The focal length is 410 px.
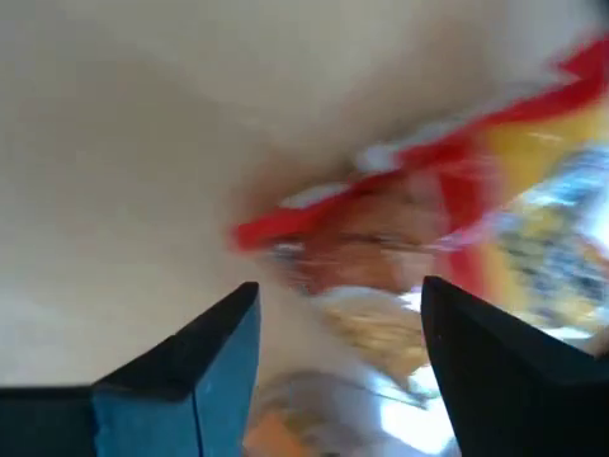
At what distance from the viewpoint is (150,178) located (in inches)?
4.62

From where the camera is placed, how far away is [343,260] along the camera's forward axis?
0.128m

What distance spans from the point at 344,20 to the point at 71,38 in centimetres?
6.8

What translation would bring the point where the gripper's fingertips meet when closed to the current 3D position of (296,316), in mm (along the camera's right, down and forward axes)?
(-12, 17, 59)

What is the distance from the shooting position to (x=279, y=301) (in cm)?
16.1

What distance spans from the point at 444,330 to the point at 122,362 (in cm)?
11.9

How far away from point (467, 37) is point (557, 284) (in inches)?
3.38

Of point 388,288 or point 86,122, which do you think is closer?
point 86,122

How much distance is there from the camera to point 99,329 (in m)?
0.140

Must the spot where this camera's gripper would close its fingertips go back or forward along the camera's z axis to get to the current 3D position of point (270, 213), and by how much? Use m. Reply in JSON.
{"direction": "forward", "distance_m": 0.028}

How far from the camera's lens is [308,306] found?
167 millimetres

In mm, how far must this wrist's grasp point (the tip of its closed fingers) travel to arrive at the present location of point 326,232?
27

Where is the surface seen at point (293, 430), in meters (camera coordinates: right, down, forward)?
(-0.005, 0.100, 0.203)

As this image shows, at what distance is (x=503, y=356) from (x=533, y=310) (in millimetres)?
79

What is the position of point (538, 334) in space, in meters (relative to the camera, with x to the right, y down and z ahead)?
(0.041, 0.019, 0.072)

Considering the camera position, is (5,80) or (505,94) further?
(505,94)

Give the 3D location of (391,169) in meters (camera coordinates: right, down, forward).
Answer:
(0.027, -0.018, 0.127)

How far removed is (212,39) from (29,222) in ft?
0.234

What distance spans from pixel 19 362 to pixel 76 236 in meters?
0.055

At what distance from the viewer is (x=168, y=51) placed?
101 mm

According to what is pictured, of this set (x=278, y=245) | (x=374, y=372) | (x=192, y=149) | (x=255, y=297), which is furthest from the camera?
(x=374, y=372)

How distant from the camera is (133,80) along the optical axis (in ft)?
0.336

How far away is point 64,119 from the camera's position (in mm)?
102

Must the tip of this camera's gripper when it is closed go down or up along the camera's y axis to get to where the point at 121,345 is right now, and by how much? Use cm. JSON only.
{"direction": "down", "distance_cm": 2.4}

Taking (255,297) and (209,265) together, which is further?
(209,265)

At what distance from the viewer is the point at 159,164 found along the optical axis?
11.6 centimetres

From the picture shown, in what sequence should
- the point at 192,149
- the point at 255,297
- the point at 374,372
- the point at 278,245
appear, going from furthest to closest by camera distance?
1. the point at 374,372
2. the point at 278,245
3. the point at 192,149
4. the point at 255,297
